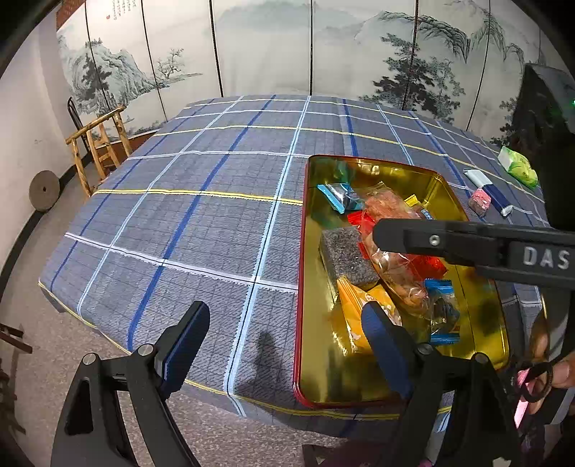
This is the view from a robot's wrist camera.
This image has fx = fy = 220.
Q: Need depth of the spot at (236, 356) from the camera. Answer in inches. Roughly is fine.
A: 6 in or so.
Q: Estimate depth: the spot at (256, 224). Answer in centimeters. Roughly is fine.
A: I'd estimate 24 cm.
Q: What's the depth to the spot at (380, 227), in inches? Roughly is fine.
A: Roughly 5 in from the viewpoint.
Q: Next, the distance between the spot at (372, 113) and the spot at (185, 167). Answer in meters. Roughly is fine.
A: Approximately 0.47 m.
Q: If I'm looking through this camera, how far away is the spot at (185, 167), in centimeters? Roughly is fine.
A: The camera is 32 cm from the spot at (185, 167).
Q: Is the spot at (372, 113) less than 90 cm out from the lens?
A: Yes
